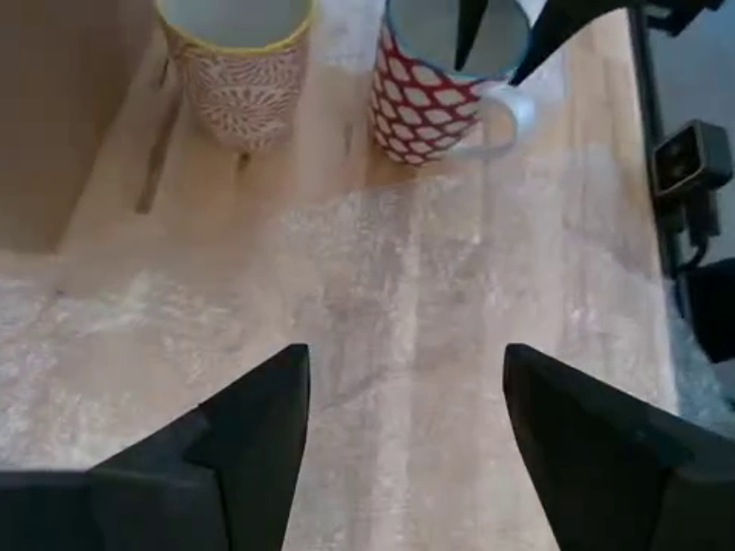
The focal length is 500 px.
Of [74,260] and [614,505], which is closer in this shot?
[614,505]

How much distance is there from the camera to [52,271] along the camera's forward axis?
0.273 m

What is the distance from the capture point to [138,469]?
0.055 m

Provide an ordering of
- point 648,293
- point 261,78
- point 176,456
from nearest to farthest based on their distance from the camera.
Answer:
point 176,456
point 261,78
point 648,293

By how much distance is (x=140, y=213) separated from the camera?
0.960ft

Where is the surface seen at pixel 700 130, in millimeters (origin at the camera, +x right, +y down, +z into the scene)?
(226, -98, 334)

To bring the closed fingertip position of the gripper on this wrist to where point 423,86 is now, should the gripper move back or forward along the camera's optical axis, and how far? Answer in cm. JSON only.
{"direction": "forward", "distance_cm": 14.7}

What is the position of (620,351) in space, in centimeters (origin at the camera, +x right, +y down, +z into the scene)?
(16.7, 5.0, 32.6)

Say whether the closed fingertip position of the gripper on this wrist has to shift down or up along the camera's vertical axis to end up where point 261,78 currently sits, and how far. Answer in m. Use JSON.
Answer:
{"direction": "up", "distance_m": 0.122}

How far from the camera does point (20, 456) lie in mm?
243

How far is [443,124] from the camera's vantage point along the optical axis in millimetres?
279

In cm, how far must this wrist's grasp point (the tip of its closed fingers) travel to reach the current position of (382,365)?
18.6

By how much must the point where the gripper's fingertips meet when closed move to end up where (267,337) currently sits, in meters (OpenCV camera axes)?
(-0.068, 0.015, 0.175)

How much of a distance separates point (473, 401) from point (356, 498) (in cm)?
8.8

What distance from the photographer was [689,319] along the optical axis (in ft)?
1.132

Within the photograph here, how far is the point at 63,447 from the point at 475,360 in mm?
230

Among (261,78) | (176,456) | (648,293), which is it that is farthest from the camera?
(648,293)

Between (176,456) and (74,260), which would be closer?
(176,456)

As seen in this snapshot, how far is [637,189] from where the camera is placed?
0.371 m

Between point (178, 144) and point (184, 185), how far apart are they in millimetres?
29

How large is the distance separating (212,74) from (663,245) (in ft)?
1.063

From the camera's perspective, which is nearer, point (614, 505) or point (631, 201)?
point (614, 505)

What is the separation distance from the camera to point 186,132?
0.315 m

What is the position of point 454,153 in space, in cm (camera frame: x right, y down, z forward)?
(6.1, -8.5, 34.9)

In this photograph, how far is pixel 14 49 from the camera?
30.9 centimetres

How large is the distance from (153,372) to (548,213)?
0.274 metres

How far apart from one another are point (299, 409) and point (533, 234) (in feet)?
0.933
